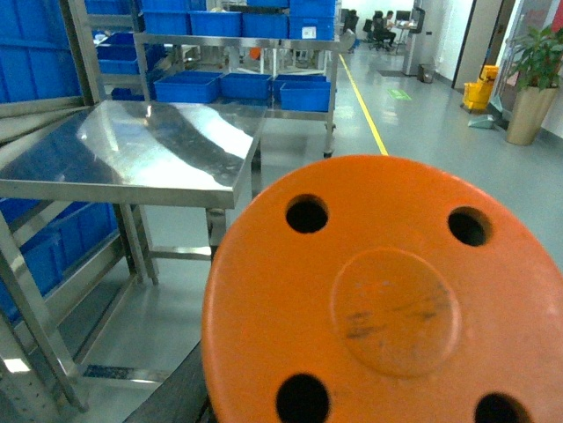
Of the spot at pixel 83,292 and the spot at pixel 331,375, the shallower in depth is the spot at pixel 331,375.
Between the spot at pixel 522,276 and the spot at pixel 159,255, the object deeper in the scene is the spot at pixel 159,255.
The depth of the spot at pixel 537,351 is 0.06 metres.
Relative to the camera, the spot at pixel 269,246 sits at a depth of 0.08 metres.
